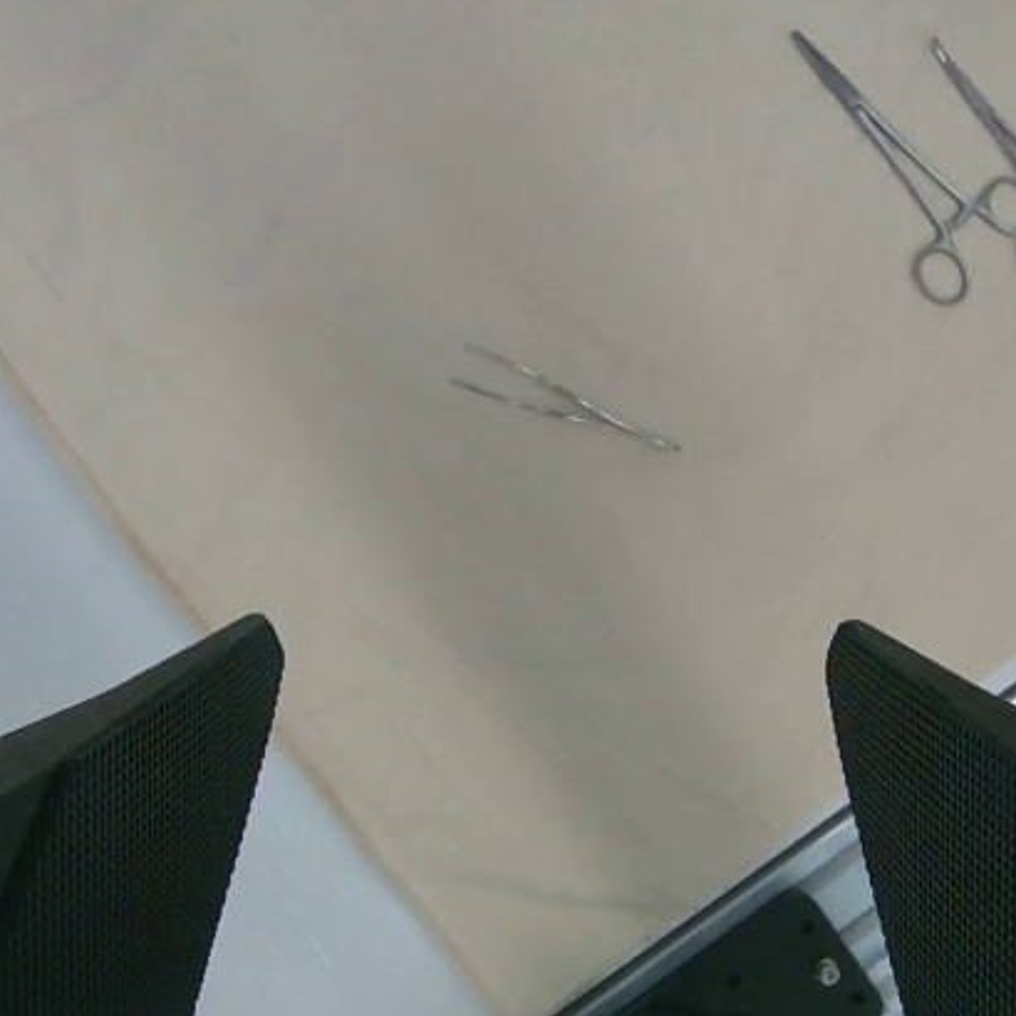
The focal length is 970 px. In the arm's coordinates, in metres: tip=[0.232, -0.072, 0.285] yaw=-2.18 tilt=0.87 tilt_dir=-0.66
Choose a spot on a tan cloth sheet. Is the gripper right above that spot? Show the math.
Tan cloth sheet: at (226, 164)
Where the gripper would land: (521, 556)
Gap right in the picture ≈ -0.126 m
Gap up in the picture ≈ 0.167 m
Picture right, in the arm's axes = (cos(yaw), sin(yaw)) = (cos(-2.18), sin(-2.18)) = (-0.572, -0.820)
Picture up, in the arm's axes = (-sin(yaw), cos(yaw)) = (0.820, -0.572)
Move = gap right × picture right + gap up × picture up = -0.126 × (-0.572, -0.820) + 0.167 × (0.820, -0.572) = (0.209, 0.008) m
New position = tip + move = (0.232, -0.072) + (0.209, 0.008) = (0.441, -0.064) m
Length of the move = √(0.209² + 0.008²) = 0.209 m
Lined up (within 0.02 m)? 0.209 ≥ 0.02, so no
